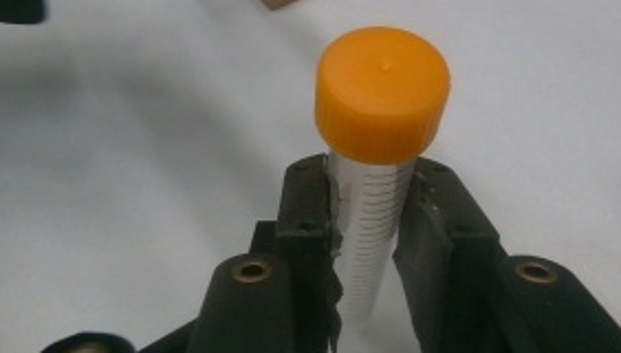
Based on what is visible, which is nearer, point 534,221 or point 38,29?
point 534,221

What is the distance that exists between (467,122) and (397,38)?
208 mm

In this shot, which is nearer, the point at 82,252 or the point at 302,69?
the point at 82,252

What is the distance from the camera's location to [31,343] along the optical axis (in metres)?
0.20

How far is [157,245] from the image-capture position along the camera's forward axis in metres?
0.22

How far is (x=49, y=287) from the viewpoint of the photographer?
0.21 m

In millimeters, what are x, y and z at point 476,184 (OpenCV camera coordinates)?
(82, 4, 235)

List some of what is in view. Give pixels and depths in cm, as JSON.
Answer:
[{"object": "orange-capped tube", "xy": [379, 144], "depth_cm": 6.4}]

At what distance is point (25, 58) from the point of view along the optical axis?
12.21 inches

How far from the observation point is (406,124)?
0.06 metres

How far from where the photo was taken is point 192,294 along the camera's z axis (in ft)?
0.69

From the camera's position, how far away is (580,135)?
250 millimetres

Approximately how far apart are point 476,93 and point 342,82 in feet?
0.76

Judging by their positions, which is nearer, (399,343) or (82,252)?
(399,343)

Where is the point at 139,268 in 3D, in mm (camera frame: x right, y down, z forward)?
(-77, 41, 218)

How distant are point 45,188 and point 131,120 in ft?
0.19

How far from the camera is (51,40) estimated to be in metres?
0.32

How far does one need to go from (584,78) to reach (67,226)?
0.957 feet
